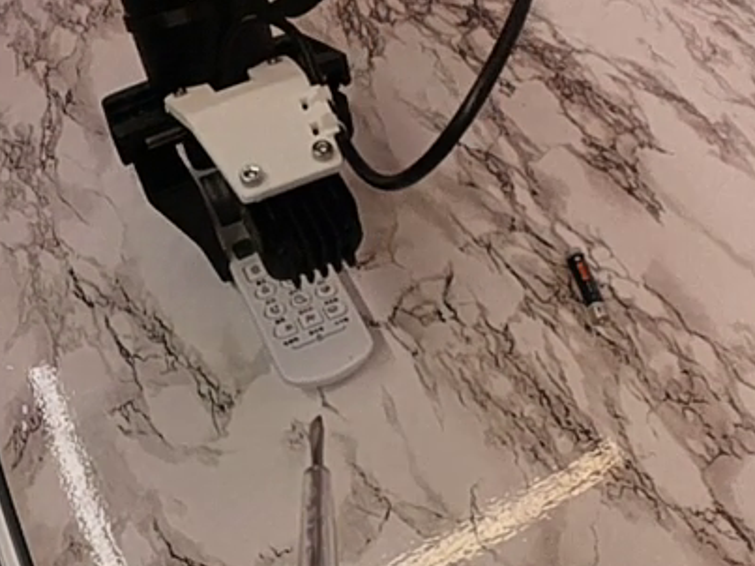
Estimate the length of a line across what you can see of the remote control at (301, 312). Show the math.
True size ≈ 4.6 cm
Opposite edges: (261, 332), (347, 291)
Size in the image = √((347 − 261)² + (332 − 291)²) = 95 px
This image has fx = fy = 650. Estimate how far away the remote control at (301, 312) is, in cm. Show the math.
Distance = focal length × true size / size in the image = 650 × 4.6 / 95 = 31.5 cm
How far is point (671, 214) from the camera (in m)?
0.330
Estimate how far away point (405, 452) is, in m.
0.291
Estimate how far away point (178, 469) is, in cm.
29.5
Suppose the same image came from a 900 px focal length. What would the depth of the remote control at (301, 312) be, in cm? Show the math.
Distance = focal length × true size / size in the image = 900 × 4.6 / 95 = 43.6 cm
